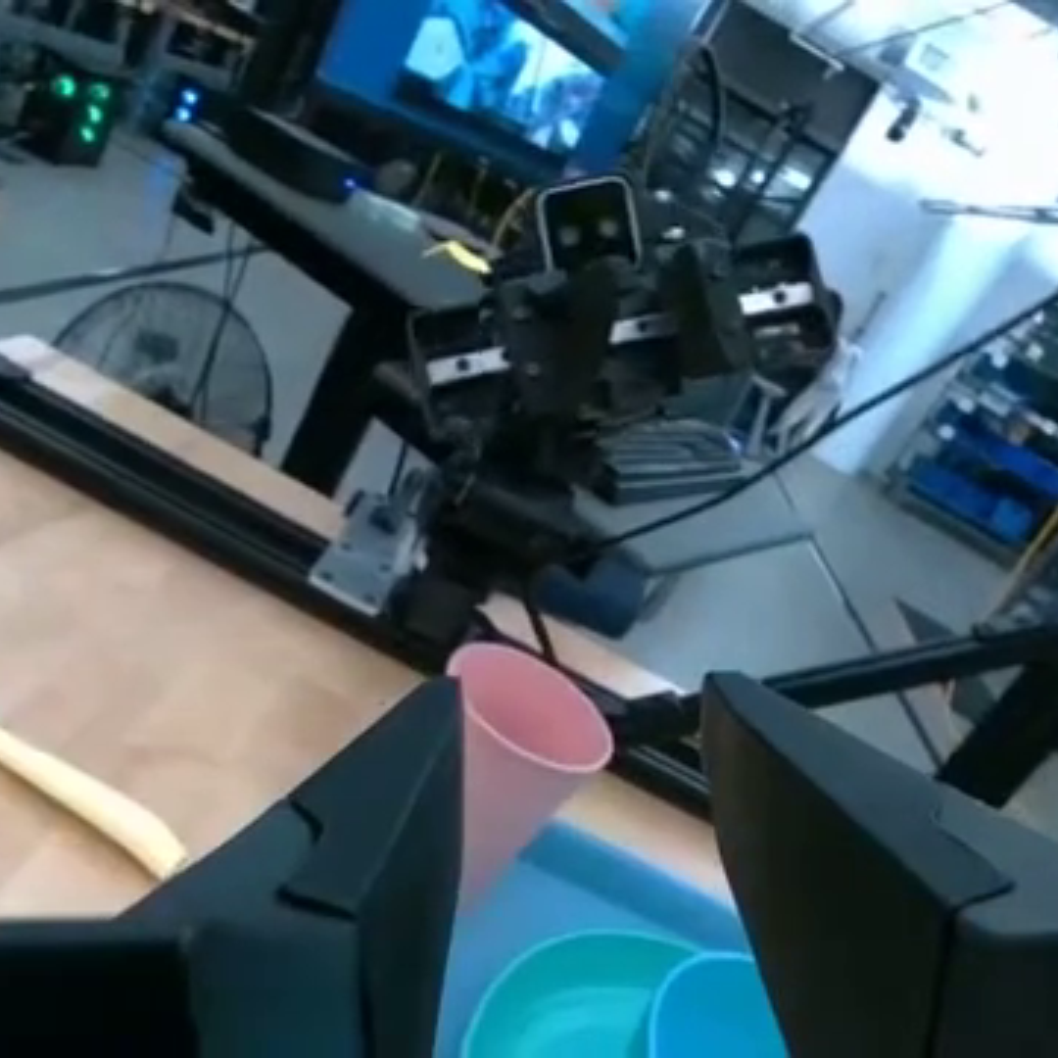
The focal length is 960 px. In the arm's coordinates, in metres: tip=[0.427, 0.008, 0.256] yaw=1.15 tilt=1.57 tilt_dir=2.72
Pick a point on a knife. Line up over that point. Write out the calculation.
Knife: at (77, 792)
Going straight down, the gripper lands: below the picture
Error right in the picture ≈ -0.075 m
Error up in the picture ≈ 0.243 m
Picture right, in the arm's axes = (cos(yaw), sin(yaw)) = (cos(1.15), sin(1.15)) = (0.408, 0.913)
Picture up, in the arm's axes = (-sin(yaw), cos(yaw)) = (-0.913, 0.408)
Move = error right × picture right + error up × picture up = -0.075 × (0.408, 0.913) + 0.243 × (-0.913, 0.408) = (-0.252, 0.031) m
New position = tip + move = (0.427, 0.008) + (-0.252, 0.031) = (0.175, 0.039) m
Length of the move = √((-0.252)² + 0.031²) = 0.254 m
Lined up before moving (within 0.02 m)? 0.254 ≥ 0.02, so no
